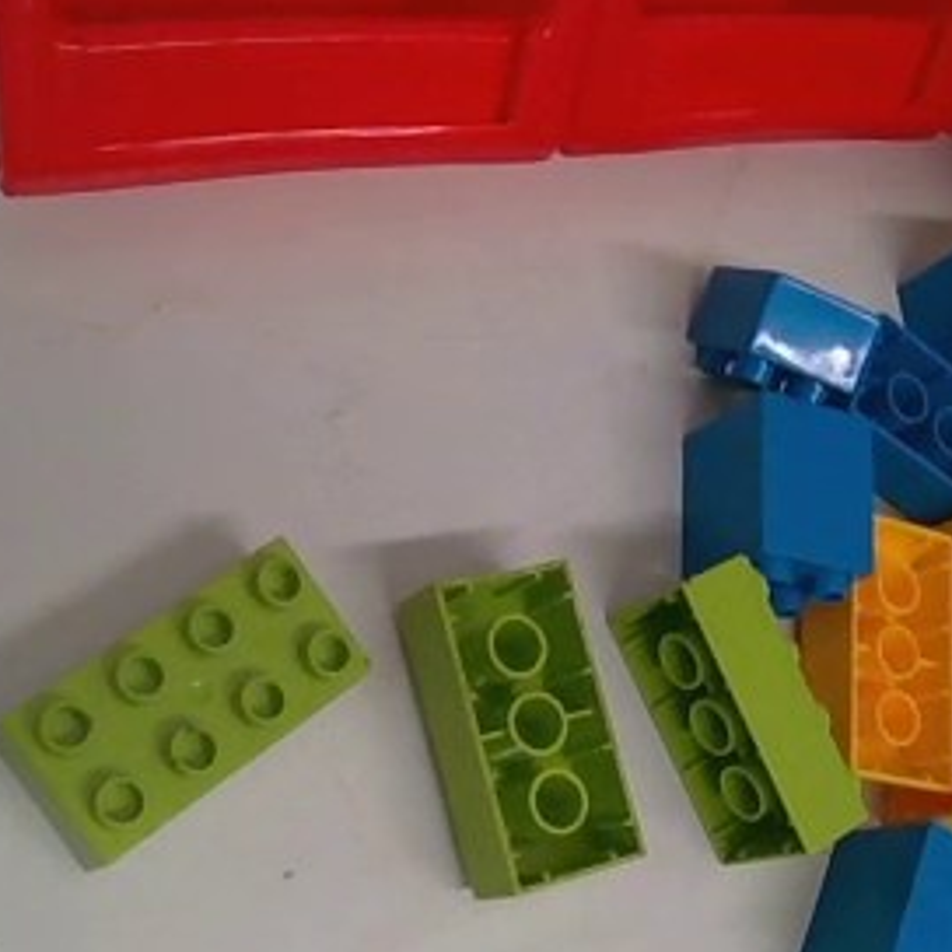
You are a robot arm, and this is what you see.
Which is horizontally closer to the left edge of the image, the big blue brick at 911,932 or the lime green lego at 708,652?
The lime green lego.
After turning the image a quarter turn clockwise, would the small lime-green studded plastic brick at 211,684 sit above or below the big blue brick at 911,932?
Above.
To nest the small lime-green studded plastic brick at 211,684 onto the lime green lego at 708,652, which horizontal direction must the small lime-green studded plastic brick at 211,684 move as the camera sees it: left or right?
Right.
